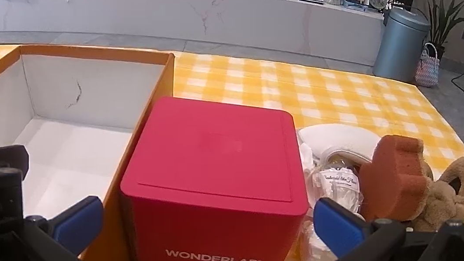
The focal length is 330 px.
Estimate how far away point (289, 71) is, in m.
0.601
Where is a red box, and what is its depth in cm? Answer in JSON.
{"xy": [214, 176], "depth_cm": 19.9}
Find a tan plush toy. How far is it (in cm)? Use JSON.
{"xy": [446, 194], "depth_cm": 21.9}
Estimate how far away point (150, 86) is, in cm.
37.0
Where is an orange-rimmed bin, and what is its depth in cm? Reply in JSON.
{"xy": [166, 71], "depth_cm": 32.1}
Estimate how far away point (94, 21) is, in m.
1.706
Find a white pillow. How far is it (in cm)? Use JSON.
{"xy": [337, 134], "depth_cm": 38.9}
